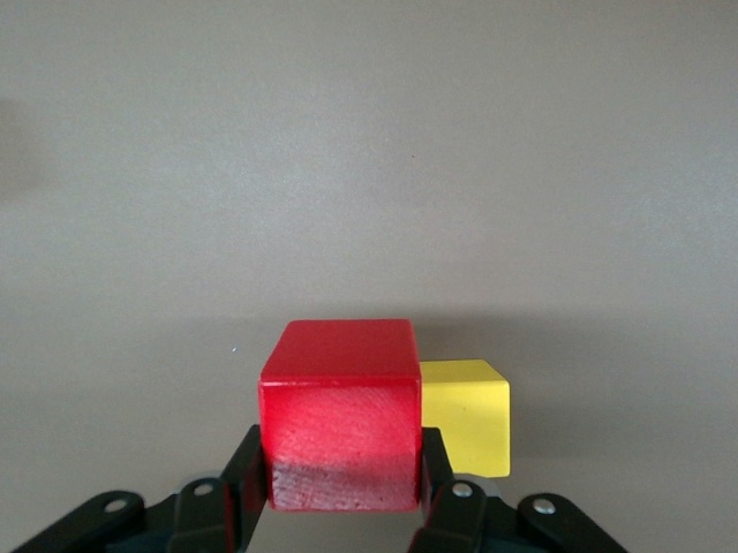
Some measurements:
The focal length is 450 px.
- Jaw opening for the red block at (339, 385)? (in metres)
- 0.048 metres
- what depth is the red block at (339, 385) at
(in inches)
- 5.2 inches
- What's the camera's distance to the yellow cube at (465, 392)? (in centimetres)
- 22.0 centimetres
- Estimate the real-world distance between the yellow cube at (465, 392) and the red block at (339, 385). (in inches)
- 4.2 inches
